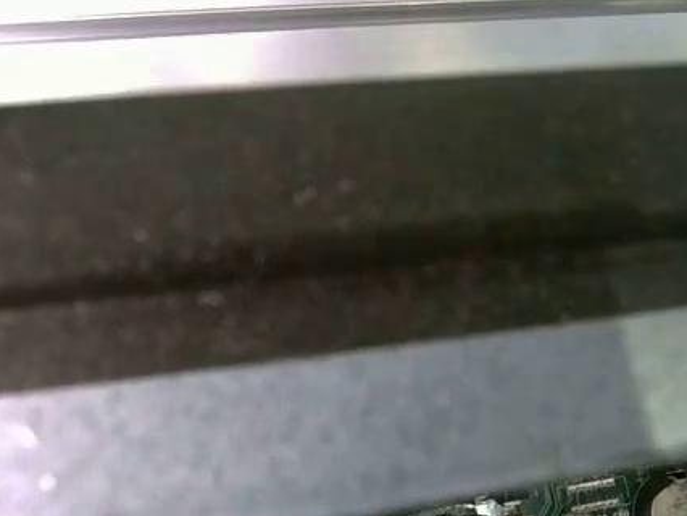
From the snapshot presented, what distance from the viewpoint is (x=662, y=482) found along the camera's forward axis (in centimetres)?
18.0

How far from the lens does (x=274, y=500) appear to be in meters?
0.024

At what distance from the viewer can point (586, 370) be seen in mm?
28

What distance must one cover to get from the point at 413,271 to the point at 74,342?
14 millimetres

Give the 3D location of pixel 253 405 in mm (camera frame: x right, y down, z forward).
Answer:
(-4, 6, 25)

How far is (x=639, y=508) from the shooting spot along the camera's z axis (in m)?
0.180

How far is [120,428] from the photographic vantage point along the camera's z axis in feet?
0.079

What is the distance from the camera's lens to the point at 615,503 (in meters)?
0.180

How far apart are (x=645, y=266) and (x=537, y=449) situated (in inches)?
0.40

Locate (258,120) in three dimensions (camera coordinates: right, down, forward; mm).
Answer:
(-4, -6, 28)

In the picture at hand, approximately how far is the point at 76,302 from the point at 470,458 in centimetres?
1.7

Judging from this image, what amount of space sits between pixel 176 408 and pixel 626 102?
25 mm

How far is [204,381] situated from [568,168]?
0.062 ft

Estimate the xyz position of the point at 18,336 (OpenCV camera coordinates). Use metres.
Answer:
(-0.013, 0.003, 0.024)

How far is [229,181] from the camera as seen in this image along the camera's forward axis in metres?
0.027

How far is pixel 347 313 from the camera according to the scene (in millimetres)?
27

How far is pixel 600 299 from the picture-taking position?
29mm
